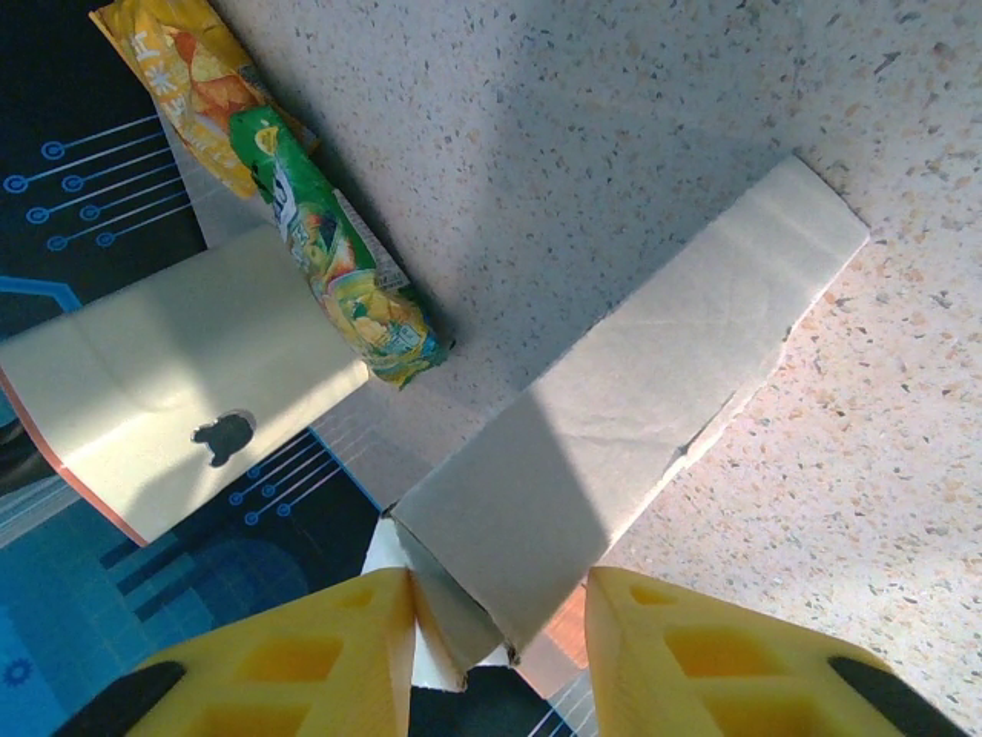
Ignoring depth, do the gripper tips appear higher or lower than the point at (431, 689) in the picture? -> In the picture, the gripper tips appear higher than the point at (431, 689).
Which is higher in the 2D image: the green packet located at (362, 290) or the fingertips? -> The green packet located at (362, 290) is higher in the 2D image.
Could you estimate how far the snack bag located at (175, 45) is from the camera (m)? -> Estimated at 0.313 m.
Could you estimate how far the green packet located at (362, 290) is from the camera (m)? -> Estimated at 0.308 m.
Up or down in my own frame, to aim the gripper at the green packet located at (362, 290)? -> For pointing at the green packet located at (362, 290), the required vertical shift in gripper coordinates is down.
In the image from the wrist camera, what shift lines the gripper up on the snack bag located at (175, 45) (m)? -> Correction is 0.170 m to the left and 0.089 m up.
